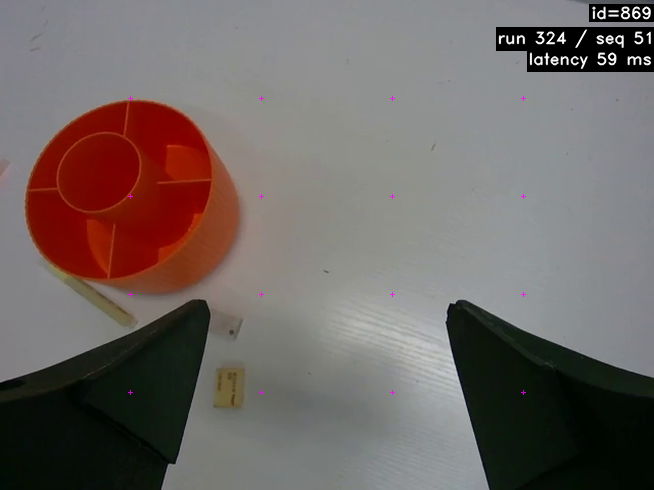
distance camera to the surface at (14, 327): 37.5 centimetres.
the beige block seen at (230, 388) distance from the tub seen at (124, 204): 17.3 centimetres.
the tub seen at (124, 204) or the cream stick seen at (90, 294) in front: The tub.
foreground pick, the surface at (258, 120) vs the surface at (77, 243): The surface at (77, 243).
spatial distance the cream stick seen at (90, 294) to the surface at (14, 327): 7.8 centimetres.
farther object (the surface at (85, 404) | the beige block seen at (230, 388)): The beige block seen at (230, 388).
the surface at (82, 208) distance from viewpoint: 28.1 centimetres.
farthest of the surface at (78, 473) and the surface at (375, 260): The surface at (375, 260).
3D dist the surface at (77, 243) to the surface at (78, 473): 32.4 centimetres.
